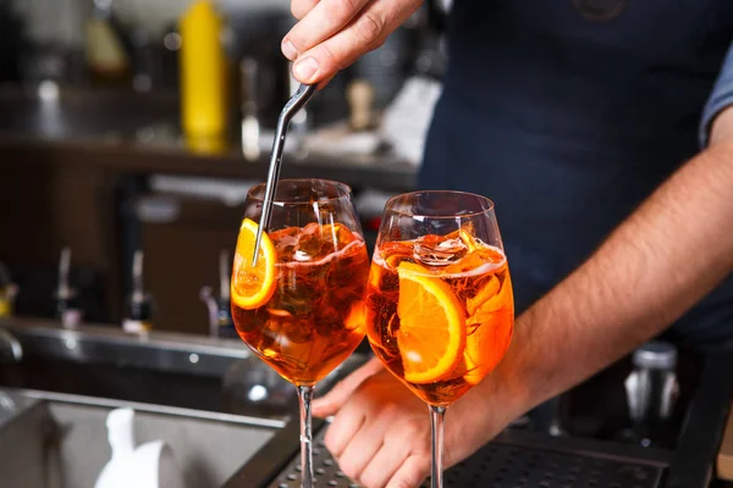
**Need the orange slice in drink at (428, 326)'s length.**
2.9 inches.

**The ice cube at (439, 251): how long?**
1.4 inches.

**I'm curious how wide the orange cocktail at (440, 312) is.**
3.7 inches.

